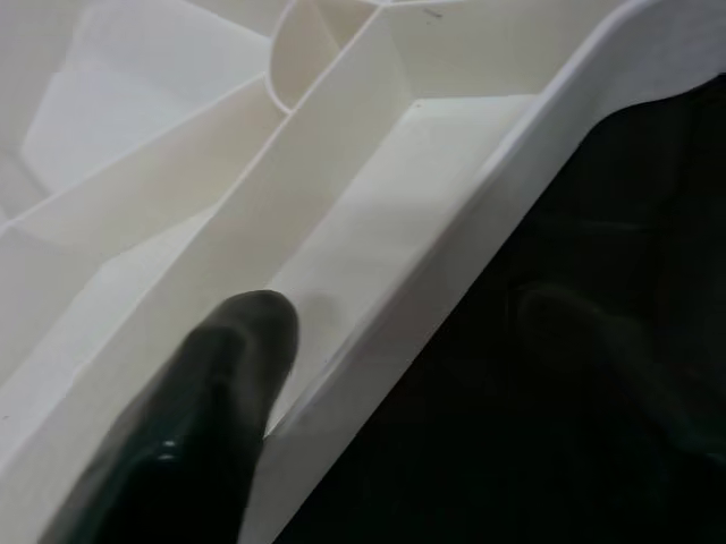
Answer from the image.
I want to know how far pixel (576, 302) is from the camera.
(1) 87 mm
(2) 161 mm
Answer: 1
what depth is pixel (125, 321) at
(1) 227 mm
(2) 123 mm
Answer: 2
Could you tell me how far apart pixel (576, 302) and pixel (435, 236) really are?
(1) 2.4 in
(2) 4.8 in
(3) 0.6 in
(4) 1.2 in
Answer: 4
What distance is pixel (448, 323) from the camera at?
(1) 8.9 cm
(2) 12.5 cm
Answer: 2
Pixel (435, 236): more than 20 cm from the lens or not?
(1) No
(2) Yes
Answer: 1
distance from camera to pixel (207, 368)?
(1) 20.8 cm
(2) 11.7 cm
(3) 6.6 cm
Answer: 3
